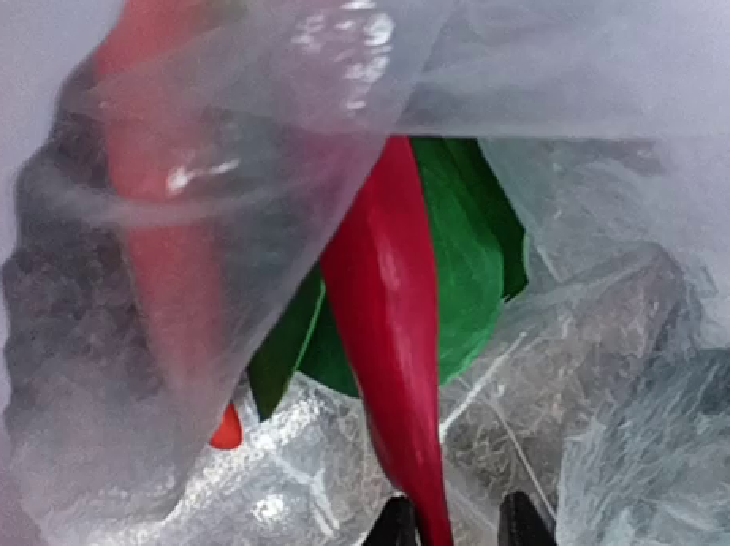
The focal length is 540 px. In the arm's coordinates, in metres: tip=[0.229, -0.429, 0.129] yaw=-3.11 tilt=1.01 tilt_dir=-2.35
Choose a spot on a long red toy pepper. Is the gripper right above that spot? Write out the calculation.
Long red toy pepper: at (380, 254)
Spot straight below the gripper: (208, 433)
Offset right in the image: about -0.023 m (as if seen from straight overhead; perspective puts the point's pixel right of the landing spot)
Offset up in the image: about 0.048 m
Image right, in the arm's axes = (cos(yaw), sin(yaw)) = (cos(-3.11), sin(-3.11)) = (-1.000, -0.032)
Image up, in the arm's axes = (-sin(yaw), cos(yaw)) = (0.032, -1.000)
Move = offset right * image right + offset up * image up = -0.023 * (-1.000, -0.032) + 0.048 * (0.032, -1.000) = (0.025, -0.047) m
Goal = tip + move = (0.229, -0.429) + (0.025, -0.047) = (0.254, -0.476) m
Length of the move = sqrt(0.025^2 + (-0.047)^2) = 0.053 m
Lined up (within 0.02 m)? 0.053 >= 0.02, so no
